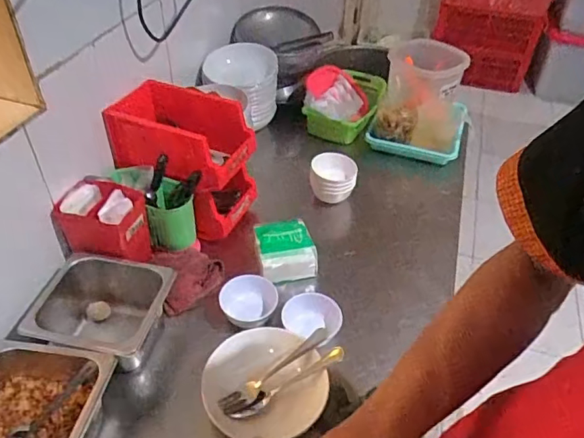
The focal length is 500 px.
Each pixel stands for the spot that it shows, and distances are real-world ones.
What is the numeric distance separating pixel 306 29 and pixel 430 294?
0.947 m

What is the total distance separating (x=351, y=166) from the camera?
1.041 m

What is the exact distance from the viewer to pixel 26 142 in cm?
70.2

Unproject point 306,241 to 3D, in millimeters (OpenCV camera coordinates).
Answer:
(26, 39, 896)

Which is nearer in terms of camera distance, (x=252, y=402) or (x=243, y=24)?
(x=252, y=402)

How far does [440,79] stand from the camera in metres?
1.177

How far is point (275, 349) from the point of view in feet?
2.452

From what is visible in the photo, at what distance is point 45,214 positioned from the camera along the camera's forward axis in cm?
79.2

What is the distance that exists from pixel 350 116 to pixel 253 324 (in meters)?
0.628

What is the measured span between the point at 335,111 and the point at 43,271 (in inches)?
28.45

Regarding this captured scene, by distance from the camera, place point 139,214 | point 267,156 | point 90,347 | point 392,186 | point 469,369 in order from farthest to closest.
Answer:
point 267,156 → point 392,186 → point 139,214 → point 90,347 → point 469,369

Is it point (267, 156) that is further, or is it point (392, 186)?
point (267, 156)

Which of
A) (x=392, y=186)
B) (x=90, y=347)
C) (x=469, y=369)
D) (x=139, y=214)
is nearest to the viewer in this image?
(x=469, y=369)

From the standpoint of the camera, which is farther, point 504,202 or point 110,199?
point 110,199

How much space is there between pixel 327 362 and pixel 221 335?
213 millimetres

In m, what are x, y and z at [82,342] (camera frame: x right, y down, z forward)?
(-0.283, 0.166, 0.680)

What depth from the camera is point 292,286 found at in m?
0.898

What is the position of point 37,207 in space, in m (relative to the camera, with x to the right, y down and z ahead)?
(-0.393, -0.018, 0.778)

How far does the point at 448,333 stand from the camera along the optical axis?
40.7cm

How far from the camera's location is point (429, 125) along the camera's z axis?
46.14 inches

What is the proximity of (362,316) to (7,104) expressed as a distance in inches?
25.21

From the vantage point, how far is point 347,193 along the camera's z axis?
1.059 m

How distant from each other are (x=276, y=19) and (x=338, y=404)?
106.0 cm
